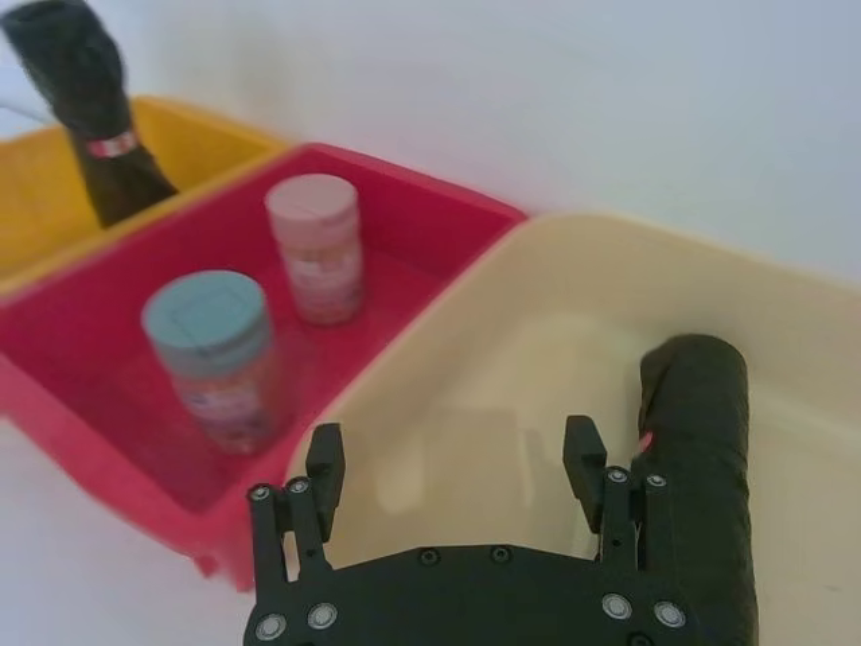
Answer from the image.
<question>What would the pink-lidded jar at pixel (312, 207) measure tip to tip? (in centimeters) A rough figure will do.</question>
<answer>Around 9 cm.</answer>
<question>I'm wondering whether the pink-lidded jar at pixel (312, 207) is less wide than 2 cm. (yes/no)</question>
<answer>No.</answer>
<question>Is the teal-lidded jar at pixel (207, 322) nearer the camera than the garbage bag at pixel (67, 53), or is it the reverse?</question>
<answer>The teal-lidded jar.</answer>
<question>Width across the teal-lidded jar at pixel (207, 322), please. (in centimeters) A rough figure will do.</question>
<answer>Around 5 cm.</answer>
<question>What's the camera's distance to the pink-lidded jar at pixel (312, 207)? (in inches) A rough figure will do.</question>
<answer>Around 11 in.</answer>
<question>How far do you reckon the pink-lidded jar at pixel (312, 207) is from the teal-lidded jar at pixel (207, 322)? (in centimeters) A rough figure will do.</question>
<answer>Around 10 cm.</answer>
